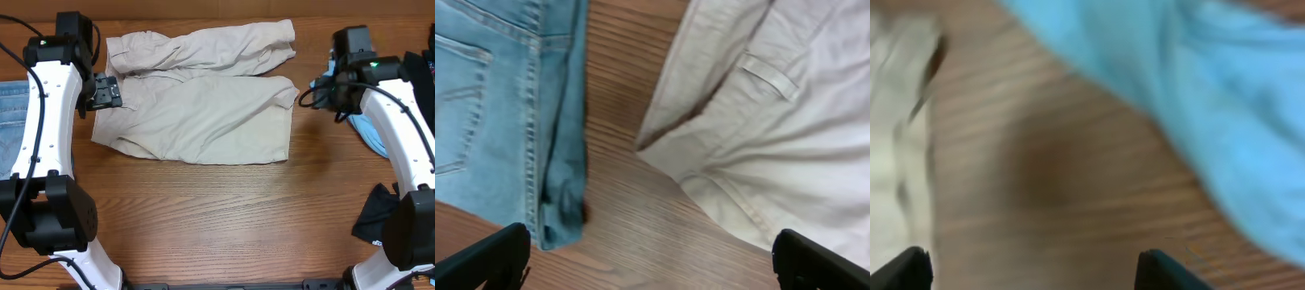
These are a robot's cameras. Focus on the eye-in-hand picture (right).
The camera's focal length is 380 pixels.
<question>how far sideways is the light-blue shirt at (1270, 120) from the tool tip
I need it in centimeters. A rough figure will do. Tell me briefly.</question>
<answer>Maybe 14 cm to the right.</answer>
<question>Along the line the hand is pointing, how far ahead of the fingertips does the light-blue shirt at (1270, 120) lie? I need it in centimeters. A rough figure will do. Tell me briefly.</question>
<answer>Around 14 cm to go.</answer>
